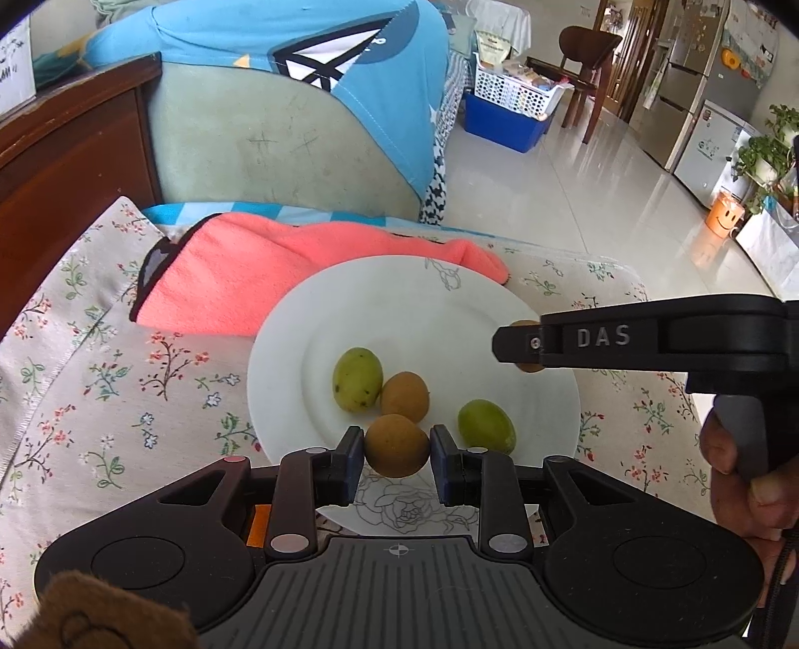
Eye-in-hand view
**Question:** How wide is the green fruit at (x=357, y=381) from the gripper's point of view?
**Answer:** 1.0 inches.

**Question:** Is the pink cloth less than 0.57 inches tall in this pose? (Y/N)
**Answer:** N.

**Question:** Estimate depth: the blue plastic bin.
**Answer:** 58.0 inches.

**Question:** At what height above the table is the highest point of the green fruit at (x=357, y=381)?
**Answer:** 1.3 inches.

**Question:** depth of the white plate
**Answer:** 10.3 inches.

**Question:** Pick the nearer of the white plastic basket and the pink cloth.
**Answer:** The pink cloth.

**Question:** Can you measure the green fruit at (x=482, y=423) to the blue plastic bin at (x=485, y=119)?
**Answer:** 67.7 inches.

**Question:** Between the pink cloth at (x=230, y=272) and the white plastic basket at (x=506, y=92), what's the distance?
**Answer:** 64.0 inches.

